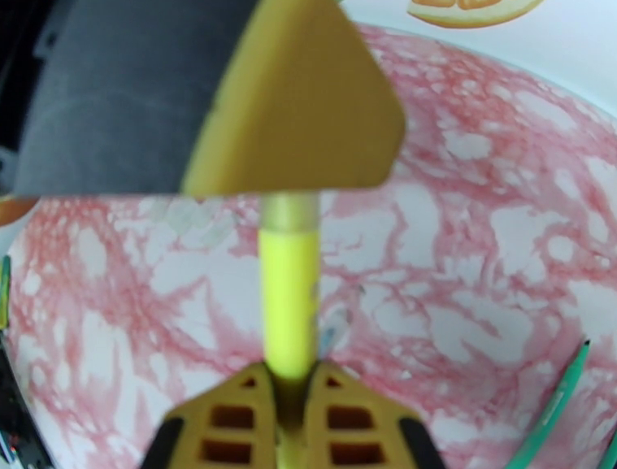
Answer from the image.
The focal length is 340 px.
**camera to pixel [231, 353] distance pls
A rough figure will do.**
Close to 249mm.

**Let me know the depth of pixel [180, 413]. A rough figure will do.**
Roughly 63mm.

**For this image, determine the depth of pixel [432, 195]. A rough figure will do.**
Roughly 278mm.

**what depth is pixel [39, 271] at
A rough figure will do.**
It's about 344mm away.

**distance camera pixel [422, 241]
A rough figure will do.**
Pixel [422, 241] sits about 260mm away.

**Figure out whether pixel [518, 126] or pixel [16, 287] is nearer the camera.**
Going with pixel [518, 126].

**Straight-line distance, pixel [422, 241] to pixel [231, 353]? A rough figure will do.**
It's about 174mm.

